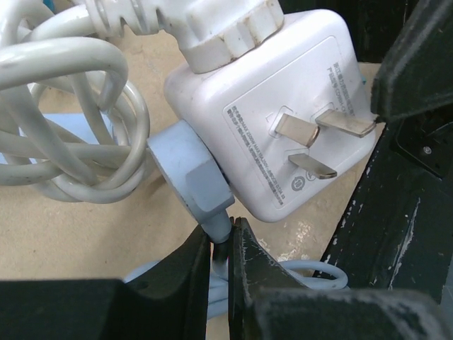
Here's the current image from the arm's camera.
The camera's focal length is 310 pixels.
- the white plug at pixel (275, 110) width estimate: 2 in.
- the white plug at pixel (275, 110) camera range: 4 in.
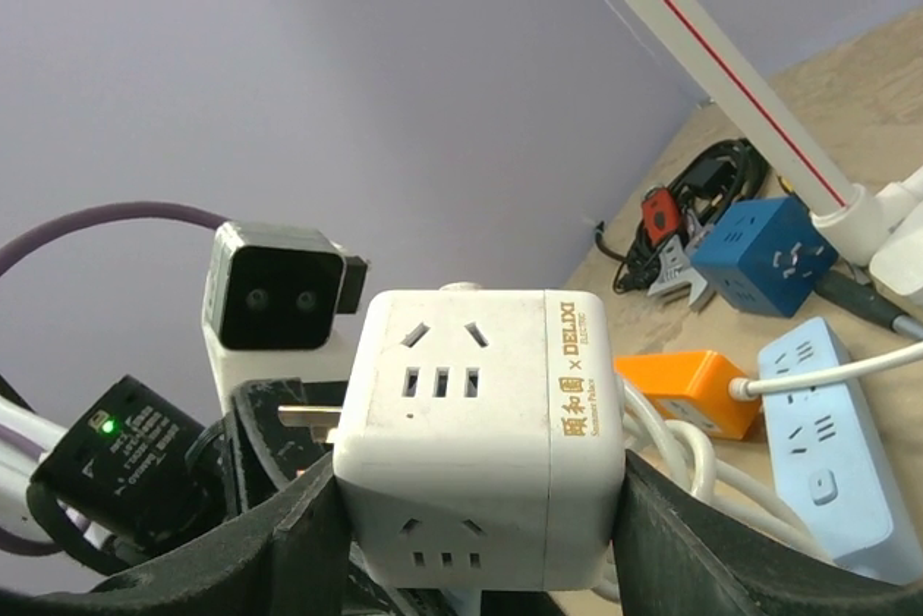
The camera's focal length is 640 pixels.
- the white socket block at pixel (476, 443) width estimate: 2 in.
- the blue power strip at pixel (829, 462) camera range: 11 in.
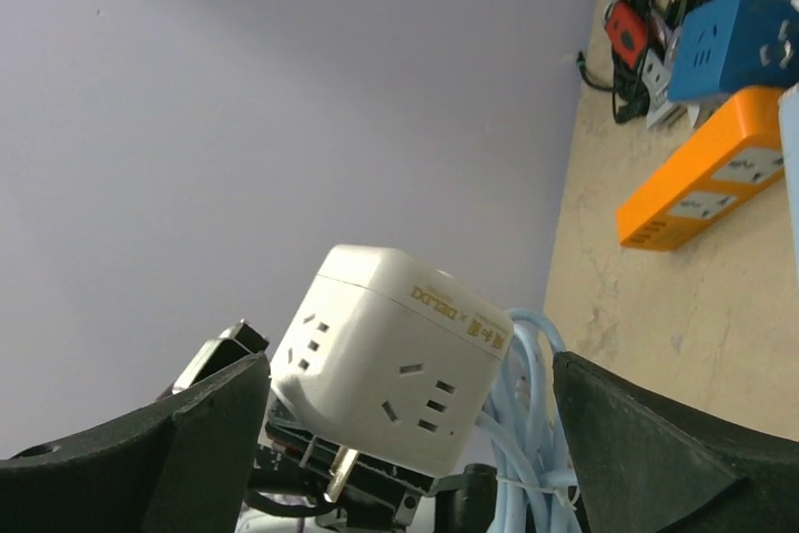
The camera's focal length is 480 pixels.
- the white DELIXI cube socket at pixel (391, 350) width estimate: 3 in.
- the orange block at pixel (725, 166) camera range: 11 in.
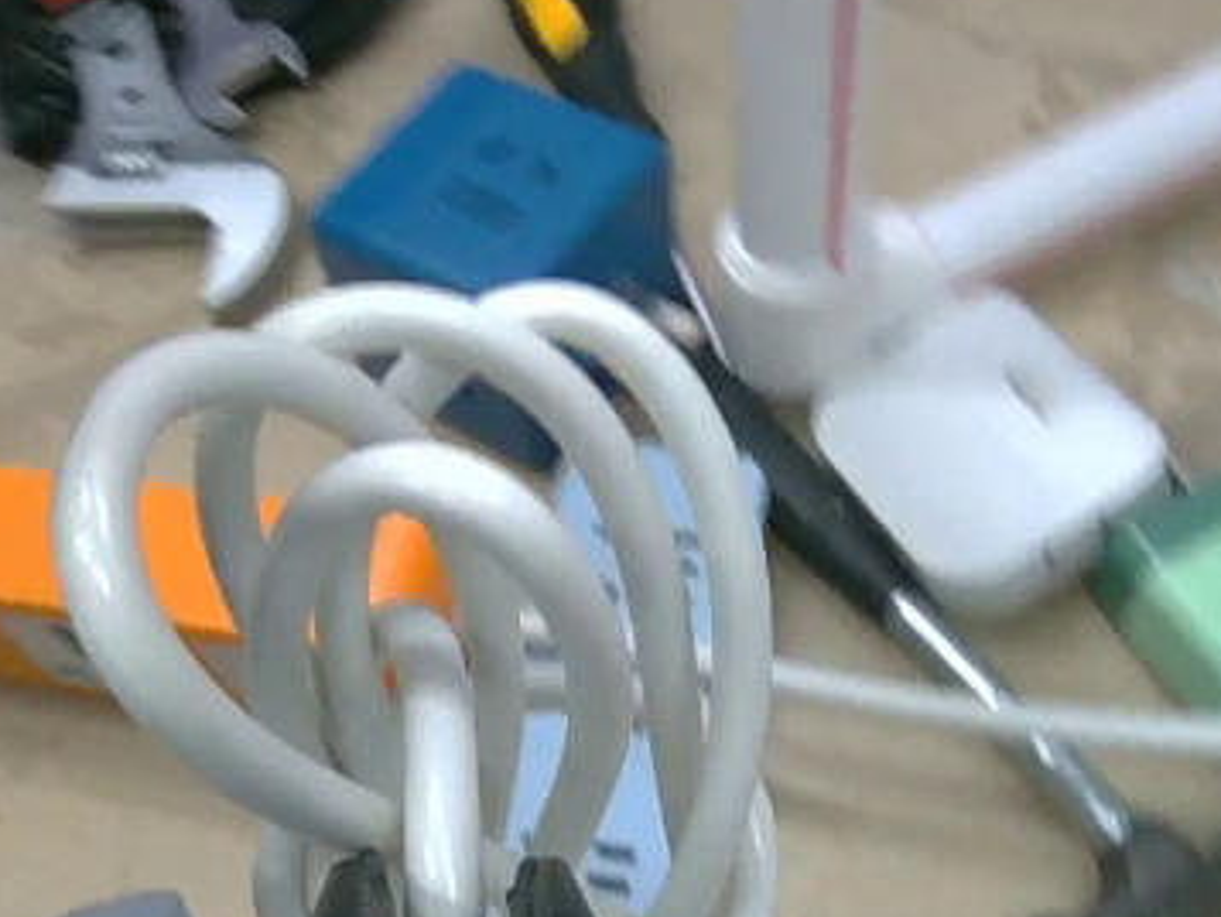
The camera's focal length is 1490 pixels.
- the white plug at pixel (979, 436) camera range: 12 in.
